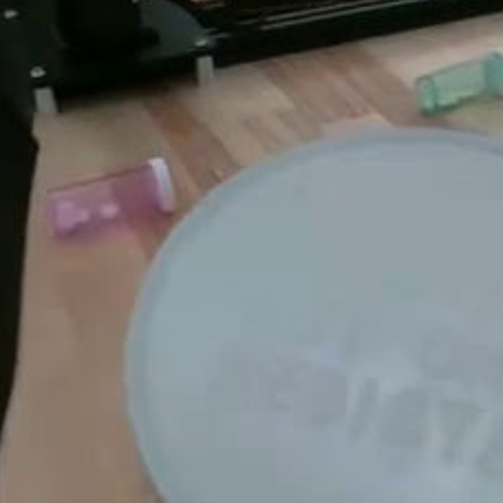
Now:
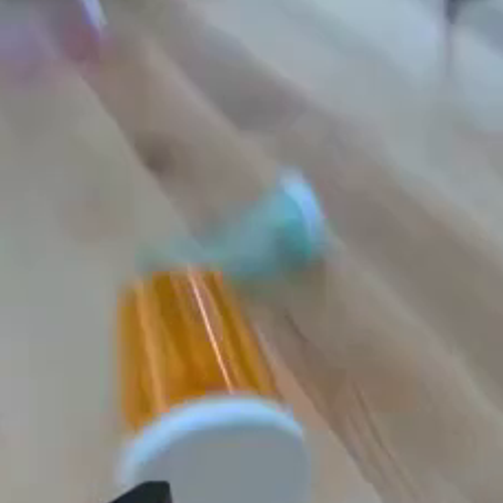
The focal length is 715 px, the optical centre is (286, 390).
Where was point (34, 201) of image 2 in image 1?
[92, 424]
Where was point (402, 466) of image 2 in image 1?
out of view
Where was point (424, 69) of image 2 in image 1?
out of view
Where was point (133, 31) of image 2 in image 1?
[200, 201]
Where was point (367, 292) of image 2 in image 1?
out of view
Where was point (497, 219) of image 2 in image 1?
out of view
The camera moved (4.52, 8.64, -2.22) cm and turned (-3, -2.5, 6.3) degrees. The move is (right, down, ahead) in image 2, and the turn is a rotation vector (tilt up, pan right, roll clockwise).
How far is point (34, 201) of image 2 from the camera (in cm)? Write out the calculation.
Match in image 1: (92, 424)
Lens distortion: small
Corrected for the turn = (92, 424) rotated by (3, 2.5, -6.3) degrees = (128, 406)
Disparity in y = 406 − 201 = 205 px
Pixels from centre = 406 − 390 = 16 px
Depth = (focal length × move down − pixels from centre × move ahead) ÷ disparity = (715 × 8.64 − 16 × (-2.22)) ÷ 205 = (6177.6 − (-35.52)) ÷ 205 = 6213.12 ÷ 205 = 30.3 cm
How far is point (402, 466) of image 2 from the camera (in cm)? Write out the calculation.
Match in image 1: out of view, so can't triangulate
Depth ≈ 19.8 cm
